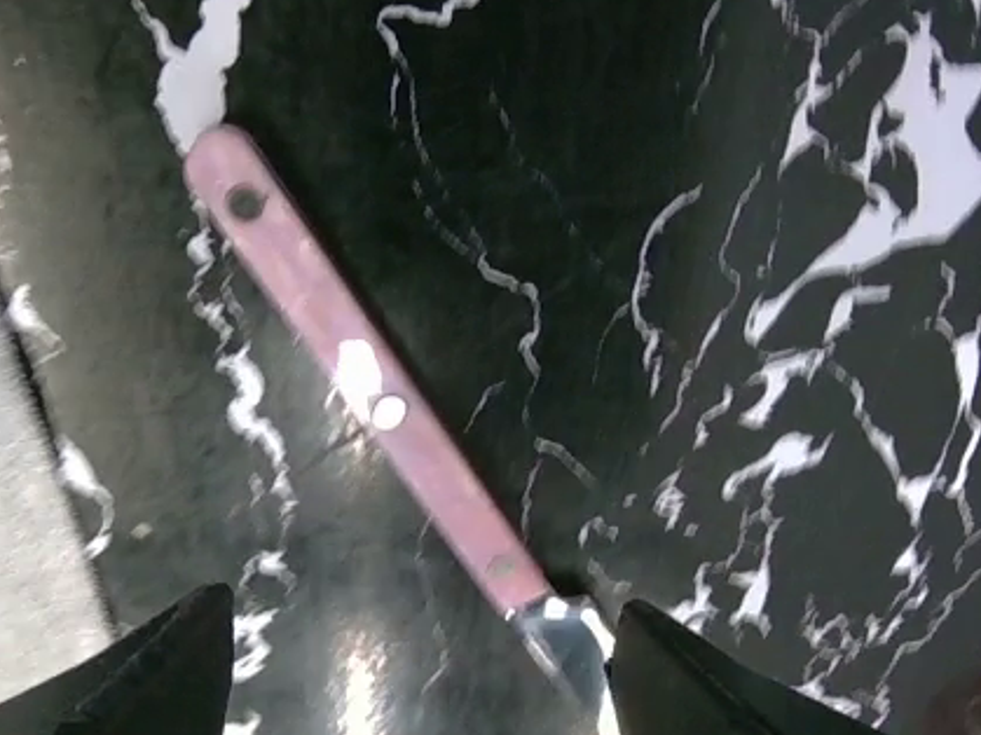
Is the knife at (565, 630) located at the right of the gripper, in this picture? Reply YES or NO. YES.
